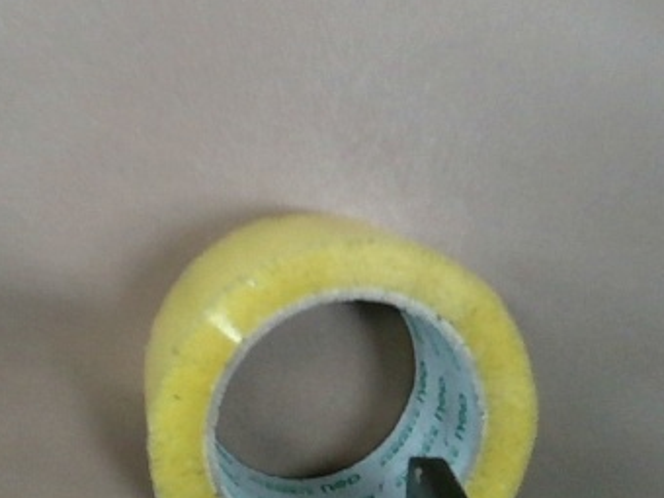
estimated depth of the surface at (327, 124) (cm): 24.1
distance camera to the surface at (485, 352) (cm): 21.2
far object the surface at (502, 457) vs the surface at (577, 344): surface at (577, 344)
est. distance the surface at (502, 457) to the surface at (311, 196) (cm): 9.5
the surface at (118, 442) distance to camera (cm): 24.2
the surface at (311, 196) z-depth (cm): 24.4
